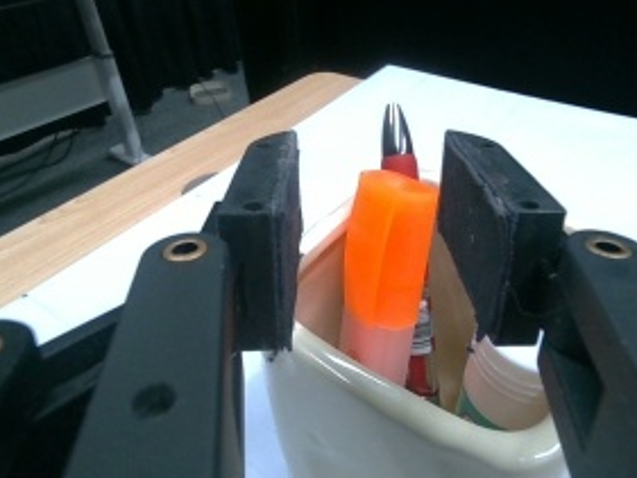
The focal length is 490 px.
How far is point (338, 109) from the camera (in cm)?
45.5
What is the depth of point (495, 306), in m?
0.086
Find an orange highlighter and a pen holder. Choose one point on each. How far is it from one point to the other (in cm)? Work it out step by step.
Orange highlighter: at (388, 234), depth ≈ 12.8 cm
Pen holder: at (359, 429), depth ≈ 10.4 cm
Offset in the image plane ≈ 4.1 cm
Depth offset = 12.8 − 10.4 = 2.4 cm
Straight-line distance = √(offset in the image plane² + depth offset²) = √(4.1² + 2.4²) = 4.8 cm
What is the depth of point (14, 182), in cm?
166.3
